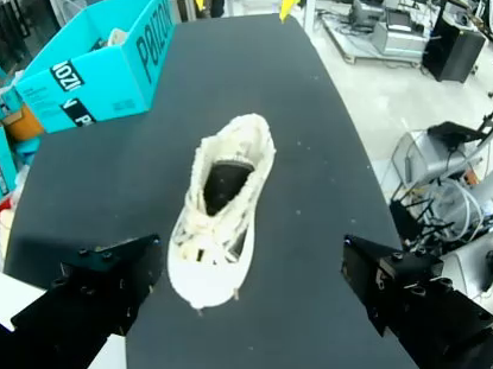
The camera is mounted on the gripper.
Q: If a printer prints this photo starting from its top edge, which of the shoebox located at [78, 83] or the shoe gets printed first?
A: the shoebox
Q: Suppose the shoebox and the shoe trade spots. Would the shoebox then be the one farther right in the image?
A: yes
Q: Stitching this image onto the left end of a panorama, would the shoebox sit nearer the stitch line than the far edge?
A: no
Q: Does the shoebox fail to be nearer the camera than the shoe?
A: yes
Q: Using screen coordinates where y increases downward, is the dy needed to move a cursor from the shoe to the shoebox negative or positive?
A: negative
